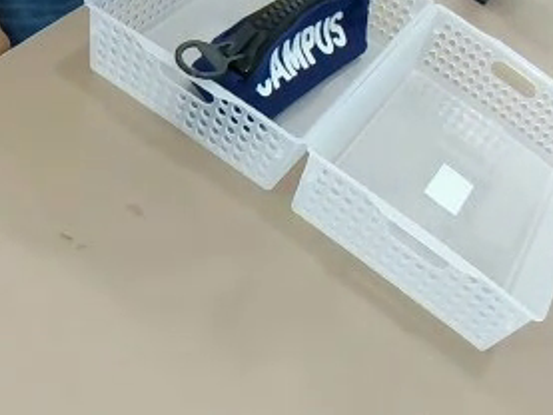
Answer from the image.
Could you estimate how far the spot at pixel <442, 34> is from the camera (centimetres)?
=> 70.8
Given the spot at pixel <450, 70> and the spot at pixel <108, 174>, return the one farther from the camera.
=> spot at pixel <450, 70>
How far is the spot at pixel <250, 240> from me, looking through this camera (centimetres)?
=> 54.3
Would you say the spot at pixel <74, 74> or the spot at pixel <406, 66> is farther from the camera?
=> spot at pixel <406, 66>
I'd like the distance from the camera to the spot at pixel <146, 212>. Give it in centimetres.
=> 52.8
